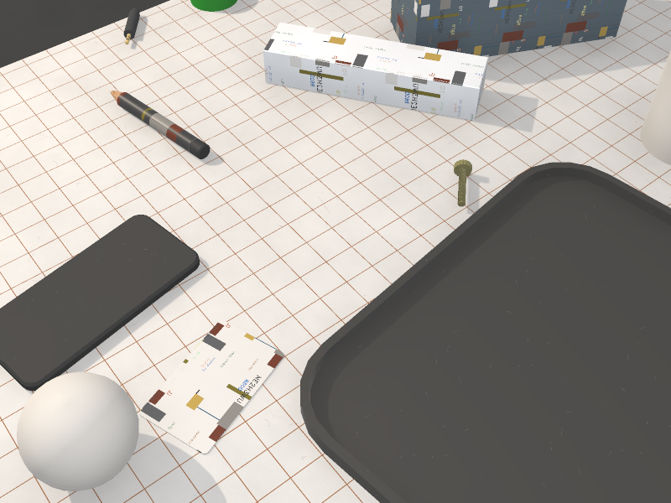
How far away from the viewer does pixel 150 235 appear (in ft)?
1.953

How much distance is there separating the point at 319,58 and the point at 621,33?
30.2 cm

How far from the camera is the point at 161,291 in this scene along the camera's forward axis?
0.563 m

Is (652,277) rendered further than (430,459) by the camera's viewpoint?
Yes

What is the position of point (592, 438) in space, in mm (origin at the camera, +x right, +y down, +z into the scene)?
(157, 114, 493)

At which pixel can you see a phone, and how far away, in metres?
[90,299], 0.557 metres

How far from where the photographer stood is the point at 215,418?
505mm

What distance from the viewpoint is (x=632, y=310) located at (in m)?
0.556

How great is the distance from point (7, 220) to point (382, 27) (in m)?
0.390

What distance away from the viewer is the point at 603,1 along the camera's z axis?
2.402ft

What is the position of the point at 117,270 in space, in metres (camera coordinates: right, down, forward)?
(-0.154, 0.013, 0.574)

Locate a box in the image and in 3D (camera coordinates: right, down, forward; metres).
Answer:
[376, 70], at (0.034, -0.152, 0.680)

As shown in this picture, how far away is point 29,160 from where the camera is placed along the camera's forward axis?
0.660 metres

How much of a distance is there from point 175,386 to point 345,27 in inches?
16.35

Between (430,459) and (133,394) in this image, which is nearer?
(430,459)

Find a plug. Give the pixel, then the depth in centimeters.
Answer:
(132,24), 76.8 centimeters

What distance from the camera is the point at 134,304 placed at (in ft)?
1.817

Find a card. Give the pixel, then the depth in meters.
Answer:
[211, 386], 0.520 meters

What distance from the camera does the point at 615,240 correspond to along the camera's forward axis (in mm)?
598

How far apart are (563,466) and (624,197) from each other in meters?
0.238

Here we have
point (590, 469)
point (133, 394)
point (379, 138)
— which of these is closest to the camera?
point (590, 469)
